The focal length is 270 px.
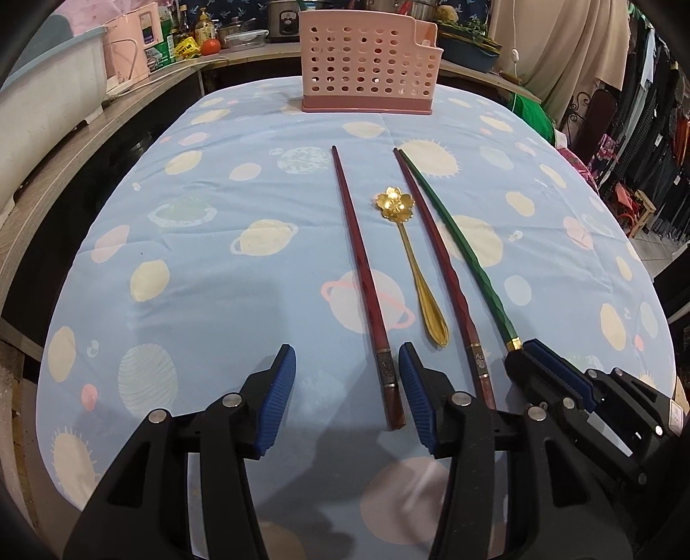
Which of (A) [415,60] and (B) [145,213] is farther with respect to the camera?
(A) [415,60]

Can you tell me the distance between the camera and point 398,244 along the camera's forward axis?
17.2cm

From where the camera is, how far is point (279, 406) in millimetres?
91

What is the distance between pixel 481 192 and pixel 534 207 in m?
0.064

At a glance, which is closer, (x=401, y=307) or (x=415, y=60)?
(x=401, y=307)

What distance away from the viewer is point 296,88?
1.200 feet

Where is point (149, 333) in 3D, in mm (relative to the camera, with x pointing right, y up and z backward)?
(-120, -33, -127)

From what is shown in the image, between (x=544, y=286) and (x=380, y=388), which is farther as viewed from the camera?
(x=544, y=286)

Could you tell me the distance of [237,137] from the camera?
25.4 centimetres

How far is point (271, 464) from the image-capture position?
0.319 ft

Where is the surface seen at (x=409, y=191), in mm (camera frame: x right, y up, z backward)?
(52, 72, -204)

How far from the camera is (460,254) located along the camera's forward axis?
6.70 inches

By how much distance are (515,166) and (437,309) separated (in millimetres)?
239

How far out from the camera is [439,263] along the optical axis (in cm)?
16.5

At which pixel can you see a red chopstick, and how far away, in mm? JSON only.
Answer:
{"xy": [367, 284], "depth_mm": 152}

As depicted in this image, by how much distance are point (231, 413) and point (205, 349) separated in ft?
0.227

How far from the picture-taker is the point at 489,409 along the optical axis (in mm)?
69
